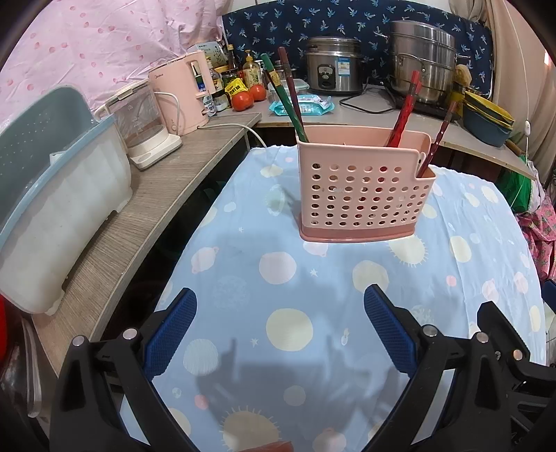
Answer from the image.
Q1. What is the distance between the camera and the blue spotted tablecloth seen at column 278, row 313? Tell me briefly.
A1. The camera is 23.8 cm from the blue spotted tablecloth seen at column 278, row 313.

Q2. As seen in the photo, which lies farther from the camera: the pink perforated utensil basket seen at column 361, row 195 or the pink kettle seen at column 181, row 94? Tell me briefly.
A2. The pink kettle is further.

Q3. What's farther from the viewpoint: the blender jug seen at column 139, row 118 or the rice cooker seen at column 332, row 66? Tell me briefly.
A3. the rice cooker

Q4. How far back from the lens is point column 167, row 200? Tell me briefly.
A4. The camera is 34.7 cm from point column 167, row 200.

